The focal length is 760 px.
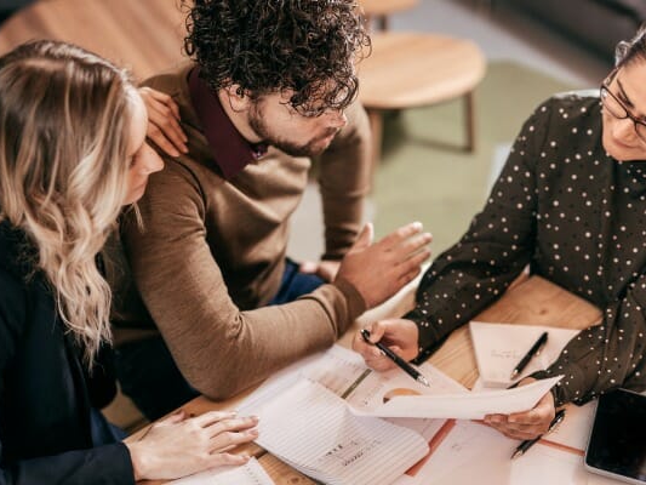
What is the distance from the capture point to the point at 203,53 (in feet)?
4.11

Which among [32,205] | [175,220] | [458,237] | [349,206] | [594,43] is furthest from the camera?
[594,43]

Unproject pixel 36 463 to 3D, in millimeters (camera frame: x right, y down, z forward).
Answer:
(-403, 312, 1077)

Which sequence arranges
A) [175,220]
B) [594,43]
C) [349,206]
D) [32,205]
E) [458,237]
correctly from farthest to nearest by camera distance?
[594,43]
[458,237]
[349,206]
[175,220]
[32,205]

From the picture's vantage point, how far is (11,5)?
3.96 metres

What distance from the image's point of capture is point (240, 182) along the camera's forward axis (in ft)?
4.61

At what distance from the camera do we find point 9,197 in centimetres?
99

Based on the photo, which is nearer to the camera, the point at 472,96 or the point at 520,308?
the point at 520,308

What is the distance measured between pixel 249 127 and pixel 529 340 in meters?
0.61

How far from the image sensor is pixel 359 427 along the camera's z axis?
3.79 feet

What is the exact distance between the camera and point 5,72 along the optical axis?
39.0 inches

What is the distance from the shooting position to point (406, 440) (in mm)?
1128

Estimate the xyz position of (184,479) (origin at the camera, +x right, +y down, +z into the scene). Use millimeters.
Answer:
(-197, 339, 1089)

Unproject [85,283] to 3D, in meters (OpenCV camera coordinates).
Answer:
(-0.34, 0.06, 1.08)

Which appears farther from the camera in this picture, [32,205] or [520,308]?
[520,308]

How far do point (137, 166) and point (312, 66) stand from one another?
324mm

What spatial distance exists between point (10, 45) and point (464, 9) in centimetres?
253

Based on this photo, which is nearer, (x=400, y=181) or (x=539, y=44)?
(x=400, y=181)

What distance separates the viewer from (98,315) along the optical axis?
3.79 feet

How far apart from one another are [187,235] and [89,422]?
0.35 meters

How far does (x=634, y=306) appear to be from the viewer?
1284mm

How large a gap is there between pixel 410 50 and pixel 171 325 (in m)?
2.19

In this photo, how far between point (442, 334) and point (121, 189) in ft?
2.04
